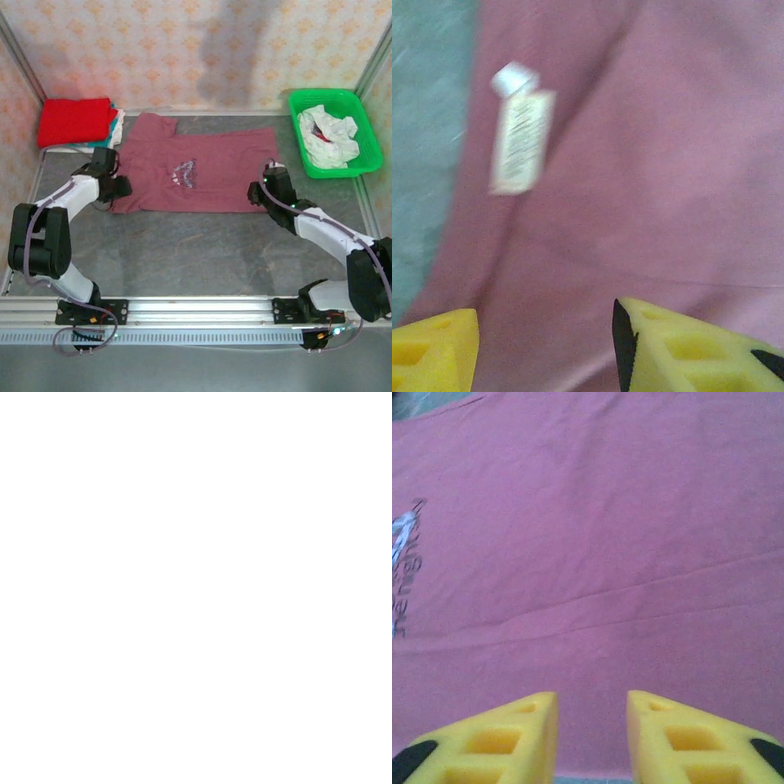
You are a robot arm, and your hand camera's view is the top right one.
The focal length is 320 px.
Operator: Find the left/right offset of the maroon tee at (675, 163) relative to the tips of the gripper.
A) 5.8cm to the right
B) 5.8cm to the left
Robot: A) 5.8cm to the right
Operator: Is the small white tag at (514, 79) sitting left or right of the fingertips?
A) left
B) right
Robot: A) left
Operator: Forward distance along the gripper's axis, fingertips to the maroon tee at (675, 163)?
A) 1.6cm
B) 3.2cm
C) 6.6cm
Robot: C) 6.6cm
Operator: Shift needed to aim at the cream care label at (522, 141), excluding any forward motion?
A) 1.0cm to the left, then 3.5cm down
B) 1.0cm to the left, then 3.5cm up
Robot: B) 1.0cm to the left, then 3.5cm up
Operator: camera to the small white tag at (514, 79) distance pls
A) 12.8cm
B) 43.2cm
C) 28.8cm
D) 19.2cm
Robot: A) 12.8cm
